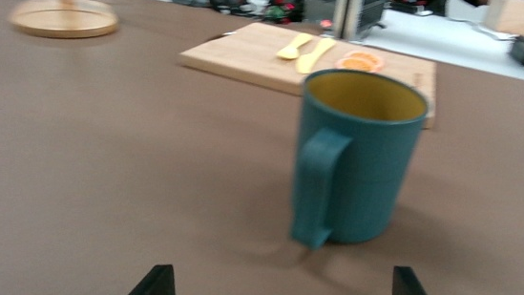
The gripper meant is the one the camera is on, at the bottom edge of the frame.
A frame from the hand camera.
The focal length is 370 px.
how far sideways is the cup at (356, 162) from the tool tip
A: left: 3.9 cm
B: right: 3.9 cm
B
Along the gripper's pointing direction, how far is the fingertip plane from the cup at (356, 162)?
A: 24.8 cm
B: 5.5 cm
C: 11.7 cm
B
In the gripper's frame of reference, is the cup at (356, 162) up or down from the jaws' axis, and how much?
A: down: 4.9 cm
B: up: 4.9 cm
B
